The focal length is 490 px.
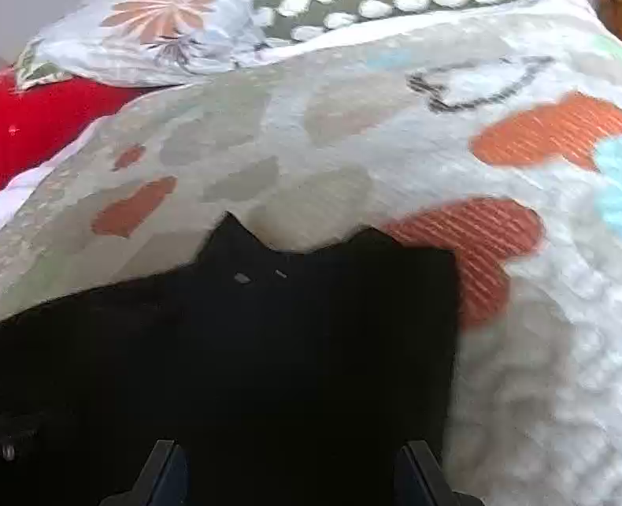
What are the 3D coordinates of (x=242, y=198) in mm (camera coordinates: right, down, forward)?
(-49, -41, 354)

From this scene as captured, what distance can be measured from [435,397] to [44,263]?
0.403m

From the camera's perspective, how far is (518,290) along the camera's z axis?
7.83 inches

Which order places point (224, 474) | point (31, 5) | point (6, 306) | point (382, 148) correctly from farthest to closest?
point (31, 5) → point (6, 306) → point (382, 148) → point (224, 474)

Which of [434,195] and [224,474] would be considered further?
[434,195]

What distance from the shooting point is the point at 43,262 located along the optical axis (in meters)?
0.421

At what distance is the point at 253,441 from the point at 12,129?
0.793 meters

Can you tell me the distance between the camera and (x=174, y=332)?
207mm

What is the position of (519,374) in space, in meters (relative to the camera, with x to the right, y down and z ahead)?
(0.081, 0.044, 0.170)

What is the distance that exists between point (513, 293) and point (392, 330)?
0.065 m

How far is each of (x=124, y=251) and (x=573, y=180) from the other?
31.7cm

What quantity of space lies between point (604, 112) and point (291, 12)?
0.472 metres

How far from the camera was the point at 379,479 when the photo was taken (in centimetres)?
13.8

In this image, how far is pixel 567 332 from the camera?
175 mm

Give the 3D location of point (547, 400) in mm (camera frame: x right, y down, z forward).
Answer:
(88, 51, 157)

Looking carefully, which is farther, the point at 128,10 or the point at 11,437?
the point at 128,10

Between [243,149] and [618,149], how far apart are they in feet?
0.994

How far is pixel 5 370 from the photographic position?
0.241 m

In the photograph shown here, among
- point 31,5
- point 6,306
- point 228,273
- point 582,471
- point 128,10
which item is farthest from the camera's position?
point 31,5

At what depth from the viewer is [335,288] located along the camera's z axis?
0.196 metres

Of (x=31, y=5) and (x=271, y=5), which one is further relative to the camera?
(x=31, y=5)

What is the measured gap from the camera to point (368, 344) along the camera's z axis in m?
0.173

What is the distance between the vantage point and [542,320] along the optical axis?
0.184 meters
